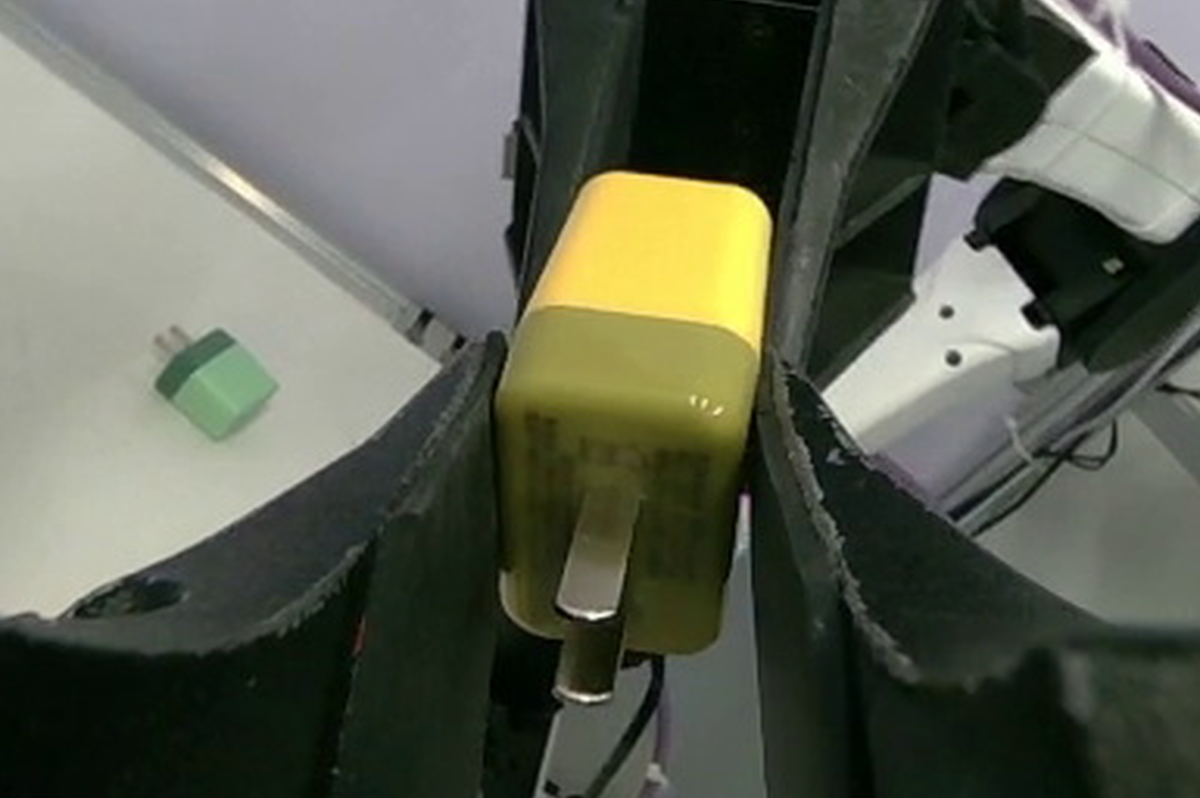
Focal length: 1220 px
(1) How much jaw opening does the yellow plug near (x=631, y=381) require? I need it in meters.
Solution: That'd be about 0.025 meters.
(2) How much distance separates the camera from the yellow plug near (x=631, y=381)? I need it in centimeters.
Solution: Estimated at 12.5 centimeters.
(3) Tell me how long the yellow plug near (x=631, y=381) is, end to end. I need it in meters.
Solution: It measures roughly 0.062 meters.
